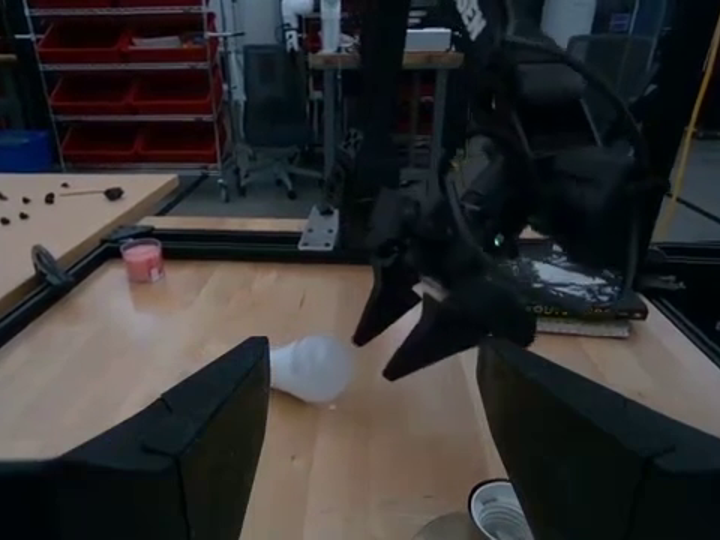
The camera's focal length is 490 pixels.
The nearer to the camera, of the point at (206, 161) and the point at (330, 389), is the point at (330, 389).
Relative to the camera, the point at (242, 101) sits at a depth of 3.49 m.
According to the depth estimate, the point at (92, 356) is 0.46 m from the camera.
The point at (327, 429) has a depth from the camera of 0.38 m.
